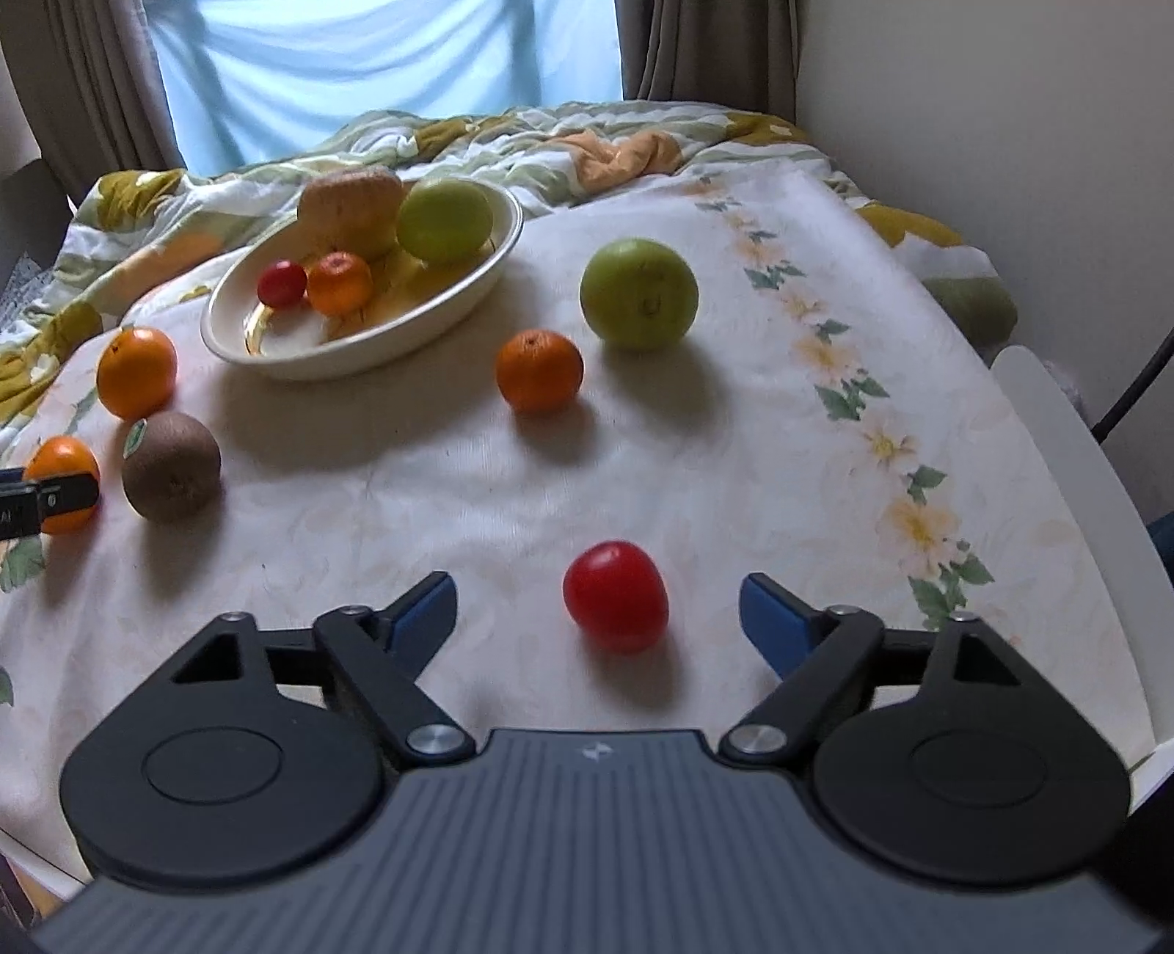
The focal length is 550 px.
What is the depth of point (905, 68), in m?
0.676
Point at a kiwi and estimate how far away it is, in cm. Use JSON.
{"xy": [169, 455], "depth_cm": 18.1}
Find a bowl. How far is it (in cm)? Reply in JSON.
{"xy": [254, 329], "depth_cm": 27.7}
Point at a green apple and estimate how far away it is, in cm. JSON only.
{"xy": [637, 289], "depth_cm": 22.2}
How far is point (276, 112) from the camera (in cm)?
113.8
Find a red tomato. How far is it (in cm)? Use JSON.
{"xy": [613, 591], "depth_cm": 13.1}
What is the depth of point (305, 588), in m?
0.180
